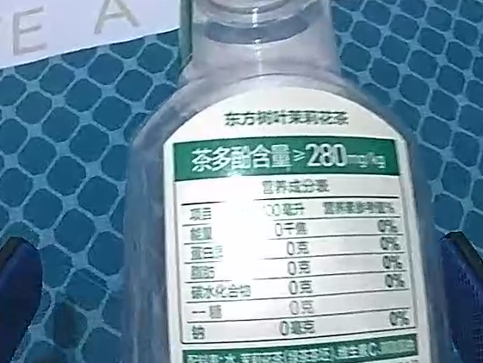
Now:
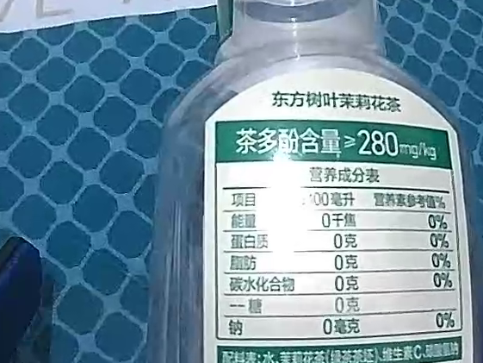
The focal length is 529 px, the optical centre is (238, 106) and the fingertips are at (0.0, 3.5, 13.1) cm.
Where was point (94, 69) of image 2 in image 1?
[68, 100]
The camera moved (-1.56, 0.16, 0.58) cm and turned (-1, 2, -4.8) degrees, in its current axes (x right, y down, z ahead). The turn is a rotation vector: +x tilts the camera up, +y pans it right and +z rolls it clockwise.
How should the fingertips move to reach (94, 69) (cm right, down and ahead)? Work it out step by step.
In image 1: (68, 100)
Lens distortion: small
With the camera's turn undone = (68, 100) rotated by (1, -2, 4.8) degrees = (49, 75)
Disparity in x = 49 - 94 = -45 px
Pixels from centre = 49 - 238 = -189 px
Depth = (focal length × move right - pixels from centre × move ahead) / disparity = (529 × (-1.56) - (-189) × 0.58) / (-45) = (-825.24 - (-109.62)) / (-45) = -715.62 / (-45) = 15.9 cm
Right of the camera ≈ -4.5 cm
Down from the camera ≈ -1.1 cm
Offset = (right, down, depth) - fingertips = (-4.5, -1.1, 15.9) - (0.0, 3.5, 13.1) = (-4.5, -4.6, 2.8) cm
Would the fingertips close on that exact spot? no
